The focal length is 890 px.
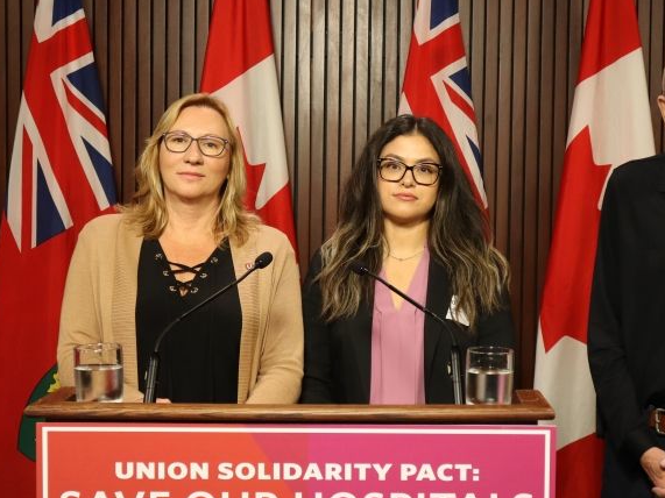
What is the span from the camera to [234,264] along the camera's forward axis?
6.78 feet

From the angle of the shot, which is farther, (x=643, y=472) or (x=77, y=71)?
(x=77, y=71)

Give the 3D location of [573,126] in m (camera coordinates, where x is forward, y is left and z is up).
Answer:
(2.93, -0.81, 0.41)

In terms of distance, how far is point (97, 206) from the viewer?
9.82ft

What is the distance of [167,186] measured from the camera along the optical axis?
2113 mm

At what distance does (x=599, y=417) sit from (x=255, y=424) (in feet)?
3.21

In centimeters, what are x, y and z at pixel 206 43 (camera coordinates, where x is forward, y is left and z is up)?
(313, 43, 71)

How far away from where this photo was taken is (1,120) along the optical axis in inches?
127

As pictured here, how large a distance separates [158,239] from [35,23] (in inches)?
50.0

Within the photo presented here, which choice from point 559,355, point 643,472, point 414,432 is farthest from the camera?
point 559,355

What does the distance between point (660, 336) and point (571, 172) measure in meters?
1.15

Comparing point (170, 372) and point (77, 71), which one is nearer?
point (170, 372)

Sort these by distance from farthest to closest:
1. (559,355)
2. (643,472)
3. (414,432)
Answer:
(559,355)
(643,472)
(414,432)

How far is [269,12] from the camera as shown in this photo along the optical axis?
310 cm

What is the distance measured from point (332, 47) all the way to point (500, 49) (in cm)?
60

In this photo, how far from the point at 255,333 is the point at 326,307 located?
0.57ft

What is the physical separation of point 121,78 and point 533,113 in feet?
4.84

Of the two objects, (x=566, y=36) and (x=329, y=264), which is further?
(x=566, y=36)

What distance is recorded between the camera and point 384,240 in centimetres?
216

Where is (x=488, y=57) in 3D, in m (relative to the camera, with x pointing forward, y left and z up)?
(3.17, -0.56, 0.69)

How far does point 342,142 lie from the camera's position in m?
3.19

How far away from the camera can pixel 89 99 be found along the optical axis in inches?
119

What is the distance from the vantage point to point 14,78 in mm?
3215
